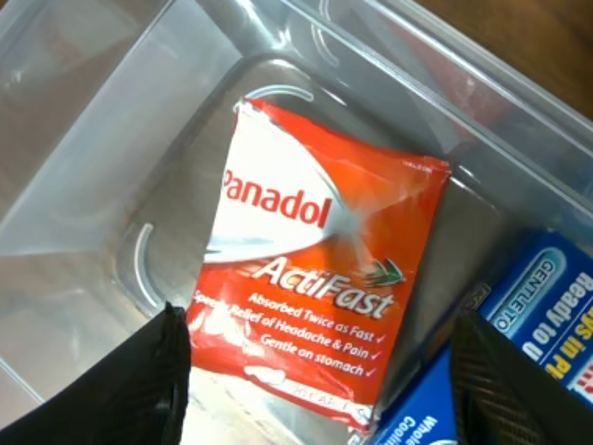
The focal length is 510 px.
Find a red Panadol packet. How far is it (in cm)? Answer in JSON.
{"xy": [329, 201], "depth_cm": 15.6}
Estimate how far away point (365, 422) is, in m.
0.15
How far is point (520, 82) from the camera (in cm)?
9.6
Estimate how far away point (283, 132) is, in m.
0.16
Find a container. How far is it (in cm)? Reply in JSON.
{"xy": [19, 240], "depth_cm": 15.7}
